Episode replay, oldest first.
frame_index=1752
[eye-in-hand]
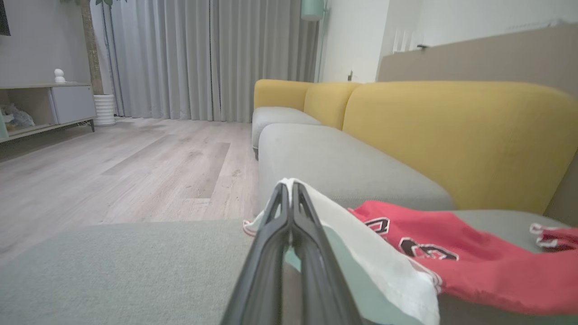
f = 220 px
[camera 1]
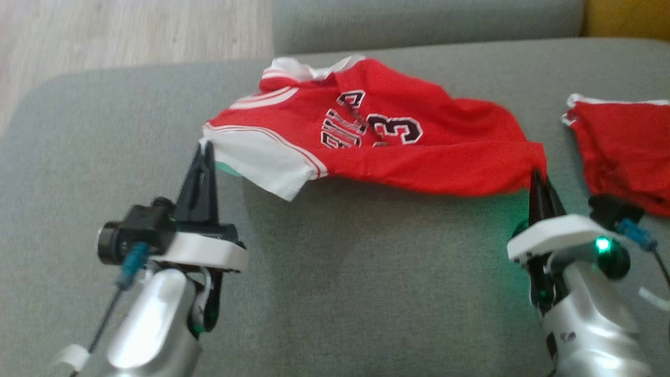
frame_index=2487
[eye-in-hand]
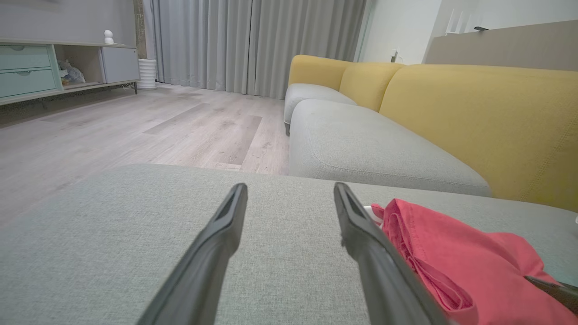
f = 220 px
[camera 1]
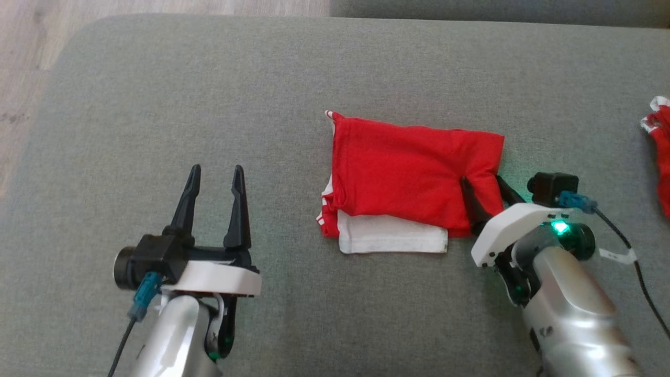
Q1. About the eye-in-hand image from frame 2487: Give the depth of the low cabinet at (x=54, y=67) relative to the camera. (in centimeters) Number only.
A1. 145.1

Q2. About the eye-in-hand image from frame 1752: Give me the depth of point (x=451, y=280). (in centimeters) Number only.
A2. 18.0

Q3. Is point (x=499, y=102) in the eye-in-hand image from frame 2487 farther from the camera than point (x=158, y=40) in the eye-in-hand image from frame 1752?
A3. No

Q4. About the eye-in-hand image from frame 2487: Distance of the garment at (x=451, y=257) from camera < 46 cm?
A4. Yes

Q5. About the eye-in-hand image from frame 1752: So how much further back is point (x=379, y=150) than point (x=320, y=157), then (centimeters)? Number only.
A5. 34.3

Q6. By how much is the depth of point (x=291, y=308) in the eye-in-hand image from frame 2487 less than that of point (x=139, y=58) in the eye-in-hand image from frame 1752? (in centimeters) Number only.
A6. 281.5

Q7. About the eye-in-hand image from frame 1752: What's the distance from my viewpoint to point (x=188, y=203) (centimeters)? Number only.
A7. 112.5

